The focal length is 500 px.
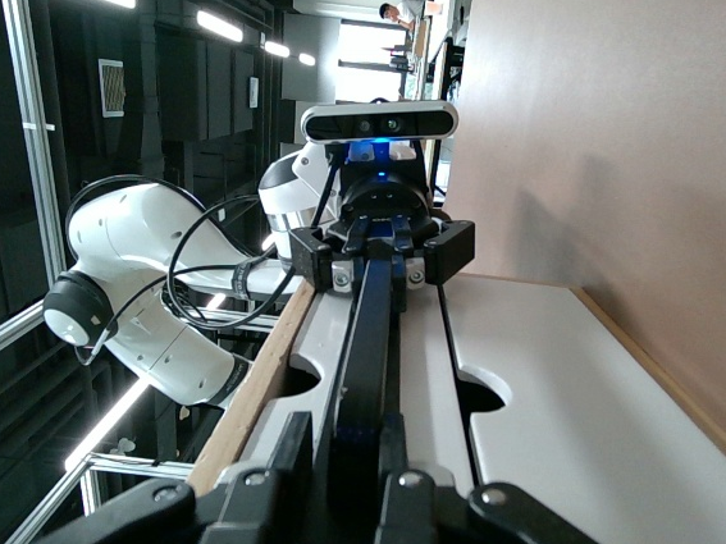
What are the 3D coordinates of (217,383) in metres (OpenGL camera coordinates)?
(-0.221, -0.169, -0.763)

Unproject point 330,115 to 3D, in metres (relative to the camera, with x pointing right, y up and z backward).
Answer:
(-0.021, 0.105, -0.330)

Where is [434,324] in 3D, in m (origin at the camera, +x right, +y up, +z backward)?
(0.040, -0.029, -0.276)

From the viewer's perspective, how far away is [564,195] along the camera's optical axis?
0.433 metres

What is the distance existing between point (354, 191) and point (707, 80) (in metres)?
0.213

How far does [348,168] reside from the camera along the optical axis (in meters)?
0.351

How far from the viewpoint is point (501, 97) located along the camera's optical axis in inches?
29.32

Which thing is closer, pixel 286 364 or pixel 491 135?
pixel 286 364

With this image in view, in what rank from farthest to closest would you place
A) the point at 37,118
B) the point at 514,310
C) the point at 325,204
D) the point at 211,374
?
1. the point at 37,118
2. the point at 211,374
3. the point at 325,204
4. the point at 514,310

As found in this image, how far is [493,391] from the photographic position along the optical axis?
22.2 cm

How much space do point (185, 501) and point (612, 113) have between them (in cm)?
36.5

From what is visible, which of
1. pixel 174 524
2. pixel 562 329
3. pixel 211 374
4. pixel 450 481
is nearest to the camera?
pixel 174 524

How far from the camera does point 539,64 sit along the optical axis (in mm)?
552

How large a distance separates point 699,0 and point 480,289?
0.205 metres

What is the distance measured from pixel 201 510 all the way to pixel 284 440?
3.0cm

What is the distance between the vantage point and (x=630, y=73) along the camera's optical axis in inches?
12.81

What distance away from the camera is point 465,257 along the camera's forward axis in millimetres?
321

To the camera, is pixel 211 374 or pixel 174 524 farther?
pixel 211 374

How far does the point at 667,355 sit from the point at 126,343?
25.16 inches

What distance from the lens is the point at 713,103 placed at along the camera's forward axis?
23.4 cm

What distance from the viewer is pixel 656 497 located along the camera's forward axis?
0.161 metres

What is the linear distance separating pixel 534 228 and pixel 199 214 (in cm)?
36.9

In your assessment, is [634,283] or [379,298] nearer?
[379,298]
